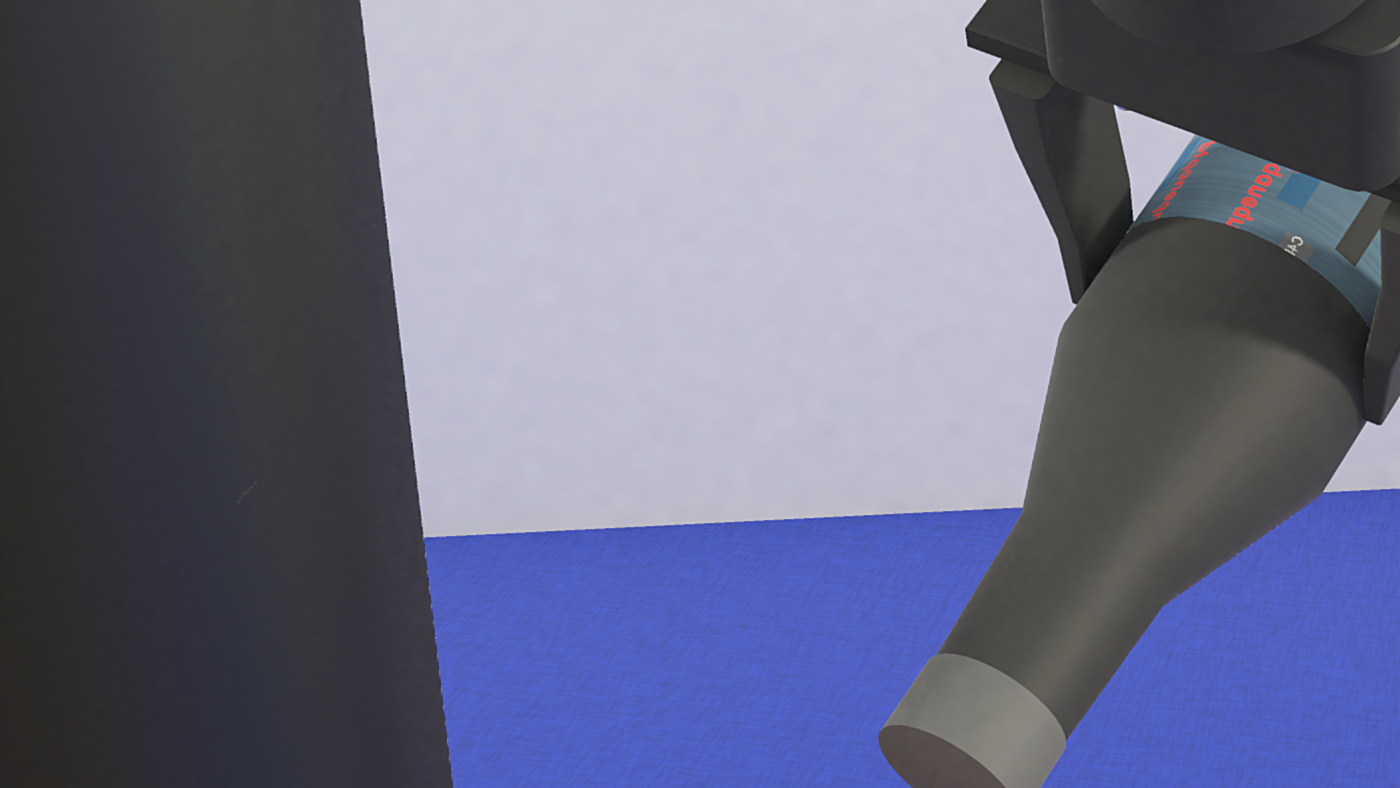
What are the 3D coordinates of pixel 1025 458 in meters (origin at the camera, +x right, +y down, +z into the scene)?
(0.315, 0.062, 2.895)

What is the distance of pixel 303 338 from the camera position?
183 millimetres

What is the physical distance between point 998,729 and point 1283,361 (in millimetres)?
90

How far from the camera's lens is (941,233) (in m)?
2.809

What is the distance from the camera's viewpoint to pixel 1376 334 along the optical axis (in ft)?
1.814

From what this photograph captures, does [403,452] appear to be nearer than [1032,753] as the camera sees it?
Yes

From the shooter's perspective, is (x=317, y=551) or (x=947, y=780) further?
(x=947, y=780)

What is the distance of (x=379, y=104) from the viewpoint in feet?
8.987

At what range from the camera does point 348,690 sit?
19.4 centimetres

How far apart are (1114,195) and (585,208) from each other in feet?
7.225

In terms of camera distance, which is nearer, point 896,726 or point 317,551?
point 317,551

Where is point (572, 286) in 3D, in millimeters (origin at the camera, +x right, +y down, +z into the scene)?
(-120, -101, 2811)

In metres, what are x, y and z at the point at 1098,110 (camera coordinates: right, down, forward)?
(0.077, -0.055, 0.579)

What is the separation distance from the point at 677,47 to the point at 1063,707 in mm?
2221

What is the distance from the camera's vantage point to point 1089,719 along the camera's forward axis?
2496mm

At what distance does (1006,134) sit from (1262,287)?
223.0cm

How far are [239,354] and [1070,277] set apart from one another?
17.03 inches

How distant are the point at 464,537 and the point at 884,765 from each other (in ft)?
2.020

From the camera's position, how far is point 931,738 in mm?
538

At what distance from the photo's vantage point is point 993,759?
53.5 centimetres

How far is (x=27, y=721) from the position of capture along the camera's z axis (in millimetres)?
186
